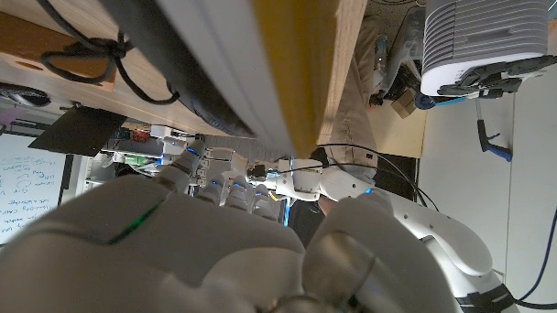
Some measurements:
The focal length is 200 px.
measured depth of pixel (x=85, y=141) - 0.7 meters
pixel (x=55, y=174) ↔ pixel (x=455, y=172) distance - 2.9 meters
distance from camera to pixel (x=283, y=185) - 0.5 meters
